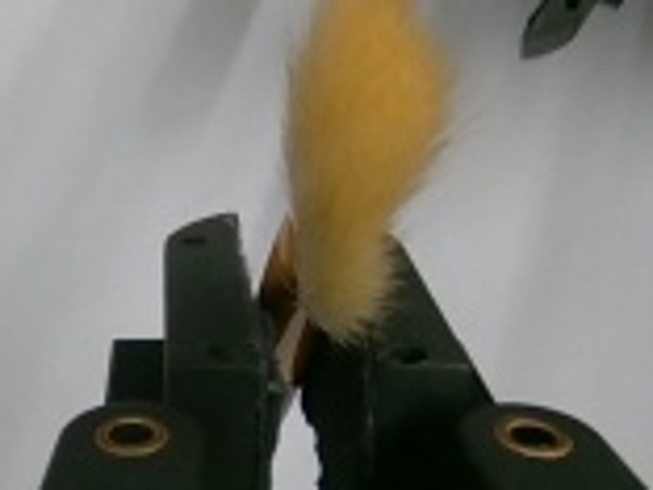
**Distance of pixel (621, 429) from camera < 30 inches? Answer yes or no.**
Yes

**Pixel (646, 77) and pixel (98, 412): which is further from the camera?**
Pixel (646, 77)

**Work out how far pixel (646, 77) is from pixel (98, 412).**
12.2 inches

